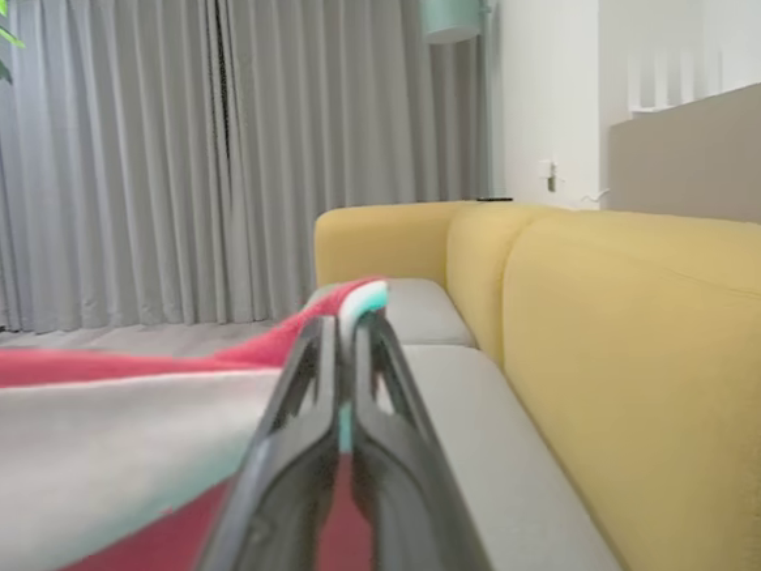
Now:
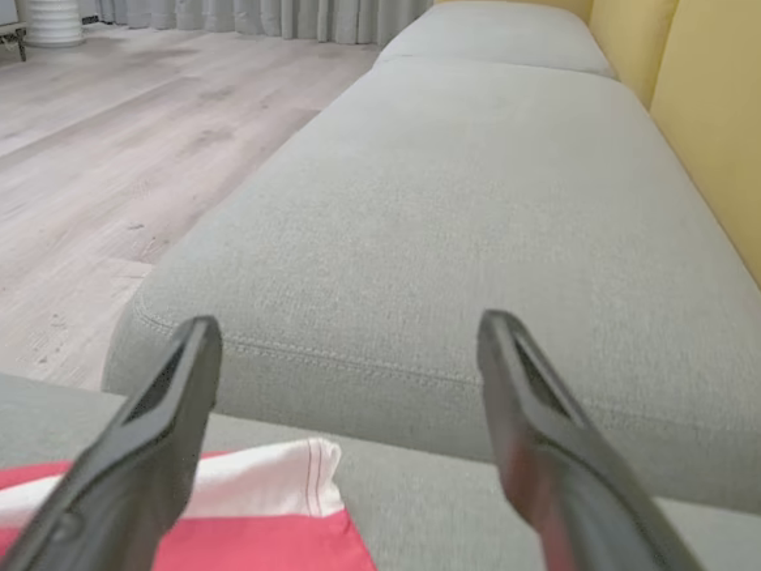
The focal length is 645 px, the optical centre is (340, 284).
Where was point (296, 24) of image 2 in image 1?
[197, 310]
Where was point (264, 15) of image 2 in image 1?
[166, 305]
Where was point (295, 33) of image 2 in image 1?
[196, 318]
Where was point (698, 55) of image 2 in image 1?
[524, 329]
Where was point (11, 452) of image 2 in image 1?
out of view
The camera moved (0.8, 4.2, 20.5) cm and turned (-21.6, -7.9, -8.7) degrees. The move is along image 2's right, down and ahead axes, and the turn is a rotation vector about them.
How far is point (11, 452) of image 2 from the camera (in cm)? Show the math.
Same point in image 1: out of view, so can't triangulate
Depth by eye ≈ 32.0 cm
